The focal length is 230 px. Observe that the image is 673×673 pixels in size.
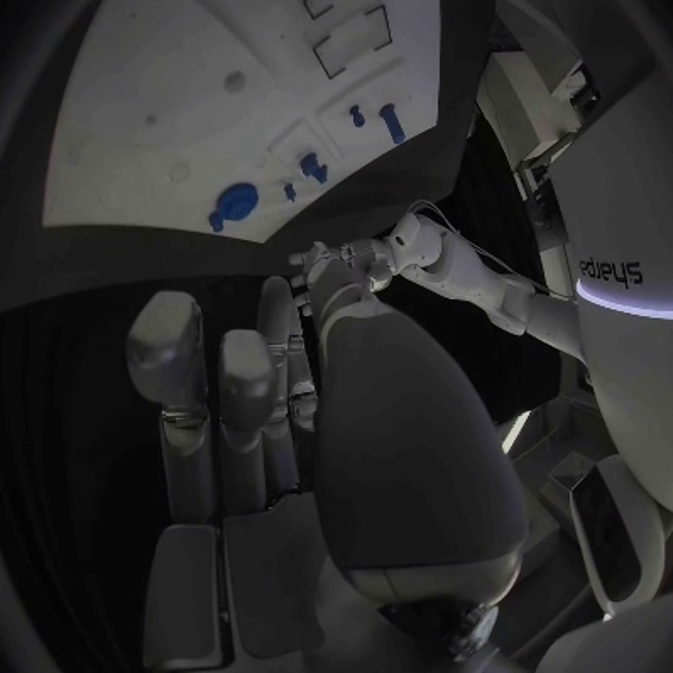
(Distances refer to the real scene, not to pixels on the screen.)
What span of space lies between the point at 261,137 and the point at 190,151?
0.081 m

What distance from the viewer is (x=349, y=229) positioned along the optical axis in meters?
0.611

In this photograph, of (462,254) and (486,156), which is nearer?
(462,254)

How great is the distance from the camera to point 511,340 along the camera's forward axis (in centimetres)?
109.4

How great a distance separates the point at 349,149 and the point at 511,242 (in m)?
1.221

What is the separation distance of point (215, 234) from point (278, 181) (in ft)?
0.435

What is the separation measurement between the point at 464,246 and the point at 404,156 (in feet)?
0.684

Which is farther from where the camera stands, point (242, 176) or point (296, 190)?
point (296, 190)

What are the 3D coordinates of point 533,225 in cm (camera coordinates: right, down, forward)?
(110.5, -52.4, 94.4)

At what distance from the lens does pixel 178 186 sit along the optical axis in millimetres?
211

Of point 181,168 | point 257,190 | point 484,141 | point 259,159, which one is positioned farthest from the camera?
point 484,141

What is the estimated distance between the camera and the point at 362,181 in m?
0.409

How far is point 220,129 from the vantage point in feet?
0.592

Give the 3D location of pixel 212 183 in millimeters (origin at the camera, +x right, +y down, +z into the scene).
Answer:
(-156, -157, 240)

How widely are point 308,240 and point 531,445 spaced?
3.197 meters

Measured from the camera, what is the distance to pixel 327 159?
0.986ft

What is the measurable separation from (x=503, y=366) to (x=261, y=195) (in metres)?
1.419

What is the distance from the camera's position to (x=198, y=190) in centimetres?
23.6

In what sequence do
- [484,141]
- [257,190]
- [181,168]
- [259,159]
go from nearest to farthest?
1. [181,168]
2. [259,159]
3. [257,190]
4. [484,141]

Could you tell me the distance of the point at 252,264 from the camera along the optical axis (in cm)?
53.2

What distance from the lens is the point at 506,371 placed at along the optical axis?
113.5 centimetres

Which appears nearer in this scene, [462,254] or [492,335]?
[462,254]

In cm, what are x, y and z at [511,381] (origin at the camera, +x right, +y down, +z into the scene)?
(106.8, 20.3, 112.9)
